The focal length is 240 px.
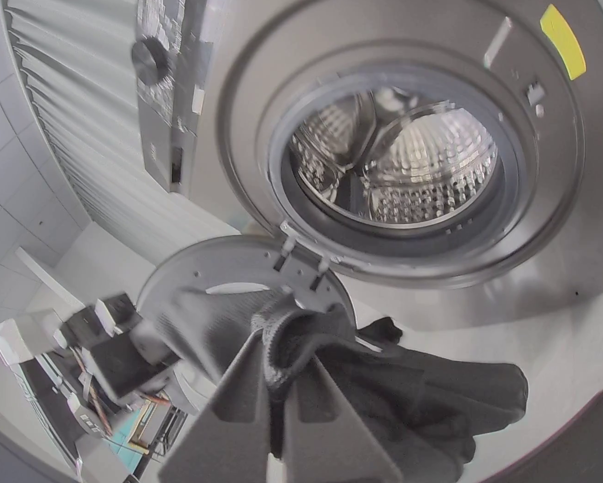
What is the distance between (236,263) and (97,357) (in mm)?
281

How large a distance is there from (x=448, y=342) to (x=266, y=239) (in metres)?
0.549

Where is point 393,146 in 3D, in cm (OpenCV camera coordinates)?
(22.8, -22.2, 54.0)

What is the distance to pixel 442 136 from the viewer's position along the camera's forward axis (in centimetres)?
46.8

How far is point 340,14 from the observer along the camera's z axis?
0.138 metres

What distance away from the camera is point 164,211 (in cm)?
178.9

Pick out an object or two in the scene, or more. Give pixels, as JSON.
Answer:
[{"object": "garment", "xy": [418, 394]}]

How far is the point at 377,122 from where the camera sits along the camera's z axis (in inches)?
19.61

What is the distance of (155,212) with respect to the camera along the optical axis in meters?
1.893

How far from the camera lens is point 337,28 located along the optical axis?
0.492ft

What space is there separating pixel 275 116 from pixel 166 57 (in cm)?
14.4

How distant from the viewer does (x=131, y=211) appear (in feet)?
7.088

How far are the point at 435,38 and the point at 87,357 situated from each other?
0.374 metres

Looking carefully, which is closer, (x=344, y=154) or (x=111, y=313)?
(x=111, y=313)

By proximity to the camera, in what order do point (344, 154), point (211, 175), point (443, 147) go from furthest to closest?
point (344, 154) → point (443, 147) → point (211, 175)

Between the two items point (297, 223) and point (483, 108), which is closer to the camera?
point (483, 108)

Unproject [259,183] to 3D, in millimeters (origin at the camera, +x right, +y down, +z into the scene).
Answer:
(-65, -90, 363)

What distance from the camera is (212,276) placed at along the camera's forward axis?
409 mm
